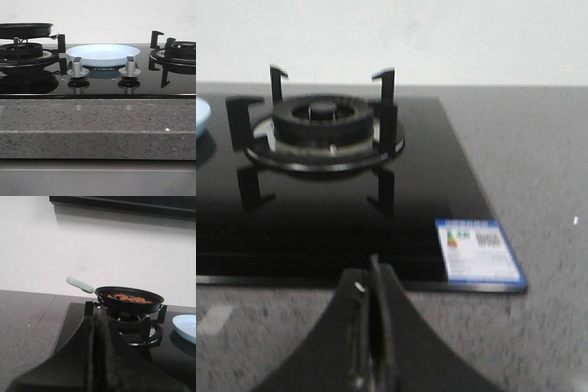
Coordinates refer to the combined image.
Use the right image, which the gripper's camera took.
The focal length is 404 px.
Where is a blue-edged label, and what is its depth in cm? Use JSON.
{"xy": [479, 252], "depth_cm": 26.7}
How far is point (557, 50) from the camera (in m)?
0.670
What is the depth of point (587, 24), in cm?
64.9
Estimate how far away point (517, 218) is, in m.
0.318
